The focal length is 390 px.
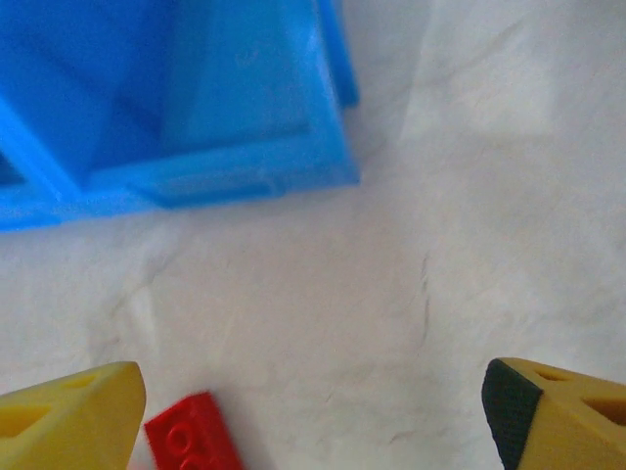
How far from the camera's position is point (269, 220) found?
225 millimetres

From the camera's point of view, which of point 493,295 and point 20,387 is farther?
point 20,387

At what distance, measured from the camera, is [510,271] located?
0.180 meters

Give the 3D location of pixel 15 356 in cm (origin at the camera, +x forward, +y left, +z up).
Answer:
(26.0, 20.0, -8.2)

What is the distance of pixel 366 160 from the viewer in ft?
0.709

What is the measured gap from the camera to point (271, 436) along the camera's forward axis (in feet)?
0.642

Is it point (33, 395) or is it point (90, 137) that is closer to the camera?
point (33, 395)

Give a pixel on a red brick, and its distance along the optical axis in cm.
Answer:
(194, 435), 18.7 cm

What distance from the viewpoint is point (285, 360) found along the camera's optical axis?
0.666 ft

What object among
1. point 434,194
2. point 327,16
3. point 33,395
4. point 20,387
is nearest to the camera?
point 33,395

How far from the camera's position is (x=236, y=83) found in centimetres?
25.6

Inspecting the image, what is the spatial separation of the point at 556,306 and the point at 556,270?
0.016m

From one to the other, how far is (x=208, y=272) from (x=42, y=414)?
16.3 centimetres

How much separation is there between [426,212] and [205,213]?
13.2 centimetres

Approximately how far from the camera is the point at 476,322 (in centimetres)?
17.9

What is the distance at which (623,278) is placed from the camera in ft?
0.544

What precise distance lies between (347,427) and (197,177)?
14.0 cm

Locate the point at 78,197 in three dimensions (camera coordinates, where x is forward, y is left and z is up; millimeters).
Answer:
(197, 119, 20)
